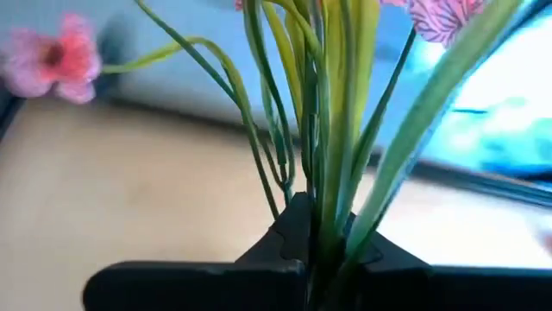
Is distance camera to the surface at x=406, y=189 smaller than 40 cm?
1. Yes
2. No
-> 1
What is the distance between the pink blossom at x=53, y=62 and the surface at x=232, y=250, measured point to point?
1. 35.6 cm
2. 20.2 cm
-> 2
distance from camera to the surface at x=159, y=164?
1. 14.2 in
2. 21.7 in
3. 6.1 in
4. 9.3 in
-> 4
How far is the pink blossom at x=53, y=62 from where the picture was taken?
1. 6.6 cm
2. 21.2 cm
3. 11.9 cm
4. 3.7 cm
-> 2
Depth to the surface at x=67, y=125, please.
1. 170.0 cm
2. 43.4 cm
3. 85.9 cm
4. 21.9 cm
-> 4
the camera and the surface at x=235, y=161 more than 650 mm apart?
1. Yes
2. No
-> 2
